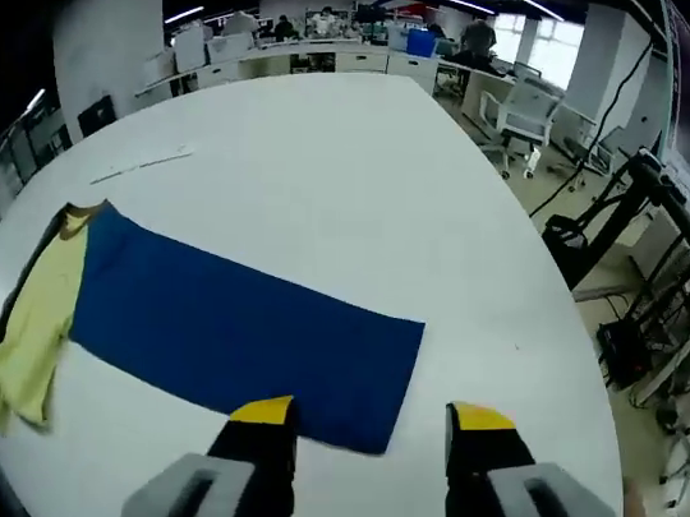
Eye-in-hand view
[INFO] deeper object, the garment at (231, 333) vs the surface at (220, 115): surface at (220, 115)
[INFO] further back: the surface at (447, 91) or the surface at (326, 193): surface at (447, 91)
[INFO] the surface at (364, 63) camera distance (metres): 1.67
